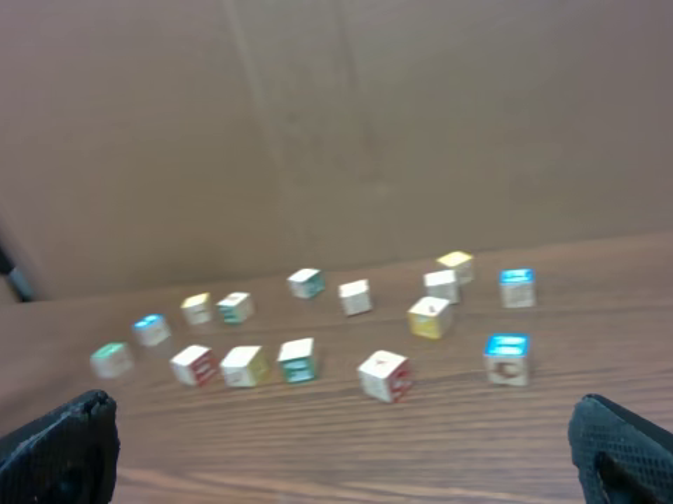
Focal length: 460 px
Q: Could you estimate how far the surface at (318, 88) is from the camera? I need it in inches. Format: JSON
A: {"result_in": 23.4}
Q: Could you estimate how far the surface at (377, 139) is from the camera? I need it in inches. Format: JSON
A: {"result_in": 23.5}
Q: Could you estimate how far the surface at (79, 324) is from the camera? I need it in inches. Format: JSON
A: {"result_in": 30.3}
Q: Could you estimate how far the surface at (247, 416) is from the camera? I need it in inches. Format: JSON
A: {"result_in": 16.9}
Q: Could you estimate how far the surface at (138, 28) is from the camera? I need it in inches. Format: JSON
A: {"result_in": 25.5}
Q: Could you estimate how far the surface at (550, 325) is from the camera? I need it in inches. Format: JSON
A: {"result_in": 16.9}
